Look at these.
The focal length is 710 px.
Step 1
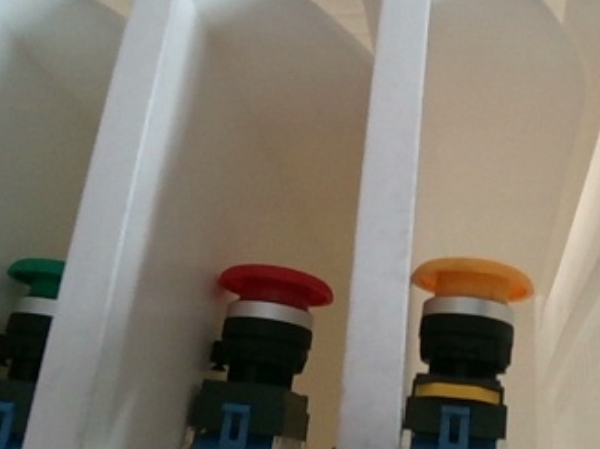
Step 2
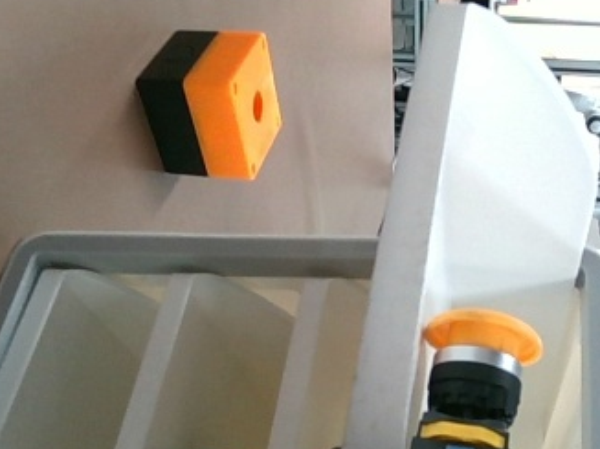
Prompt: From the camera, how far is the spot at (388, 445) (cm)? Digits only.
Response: 14.2

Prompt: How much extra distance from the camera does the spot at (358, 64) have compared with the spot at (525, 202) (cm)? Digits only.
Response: 80.9

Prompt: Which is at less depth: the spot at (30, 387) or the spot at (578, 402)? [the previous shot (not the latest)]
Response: spot at (30, 387)

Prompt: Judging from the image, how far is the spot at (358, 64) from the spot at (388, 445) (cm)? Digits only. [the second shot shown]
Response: 99.3

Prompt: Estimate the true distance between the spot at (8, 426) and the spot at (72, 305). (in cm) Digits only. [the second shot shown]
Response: 6.5

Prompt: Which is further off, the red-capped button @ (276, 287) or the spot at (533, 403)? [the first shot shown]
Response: spot at (533, 403)

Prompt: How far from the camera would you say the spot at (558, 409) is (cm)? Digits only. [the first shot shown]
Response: 36.9

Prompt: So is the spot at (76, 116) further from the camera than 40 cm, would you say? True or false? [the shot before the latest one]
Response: false

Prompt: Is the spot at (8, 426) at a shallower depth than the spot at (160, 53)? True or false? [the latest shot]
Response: true

